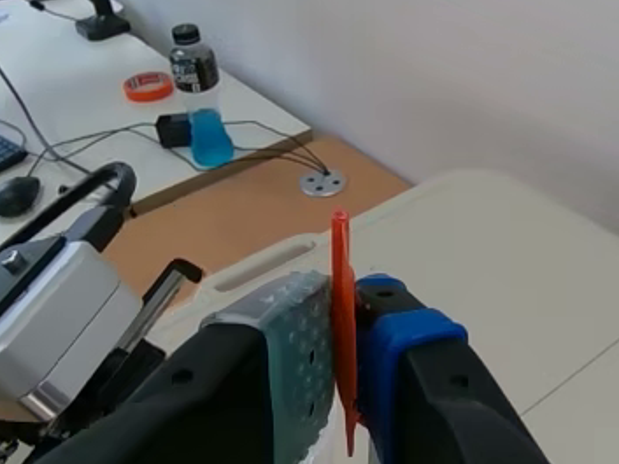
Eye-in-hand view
Q: which one is more distant the handle at pixel 342,316 or the surface at 554,263
Return JSON.
A: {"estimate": "surface at 554,263"}
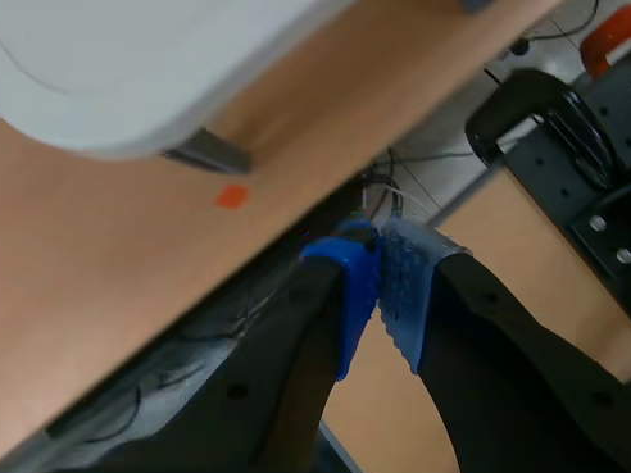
Q: which one is more distant the brightly lit floor at pixel 443,141 or the surface at 87,69
Return JSON.
A: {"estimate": "brightly lit floor at pixel 443,141"}
